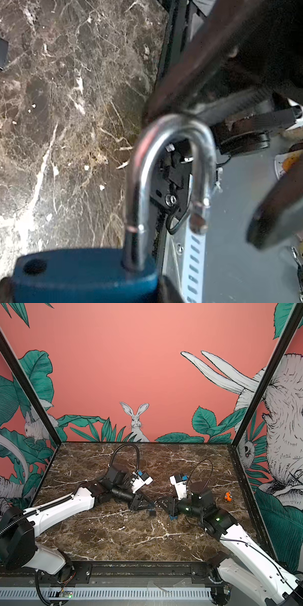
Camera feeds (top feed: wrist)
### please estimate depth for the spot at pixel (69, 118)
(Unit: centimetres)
34.5 cm

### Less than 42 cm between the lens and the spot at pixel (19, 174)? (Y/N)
Y

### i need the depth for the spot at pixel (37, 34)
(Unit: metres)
0.338 m

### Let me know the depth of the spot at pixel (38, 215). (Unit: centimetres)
29.3 cm

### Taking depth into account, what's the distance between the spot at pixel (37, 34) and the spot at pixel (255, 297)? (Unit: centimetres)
44.1 cm

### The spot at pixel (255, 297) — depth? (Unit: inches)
20.7 in

